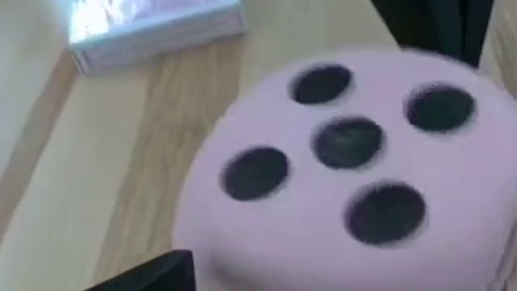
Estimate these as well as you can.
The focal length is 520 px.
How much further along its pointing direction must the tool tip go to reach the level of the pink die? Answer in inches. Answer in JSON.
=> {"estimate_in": 0.2}
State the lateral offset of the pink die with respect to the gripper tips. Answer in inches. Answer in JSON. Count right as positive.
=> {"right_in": -0.2}
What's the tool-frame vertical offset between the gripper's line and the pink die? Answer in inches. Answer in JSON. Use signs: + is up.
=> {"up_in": 0.7}
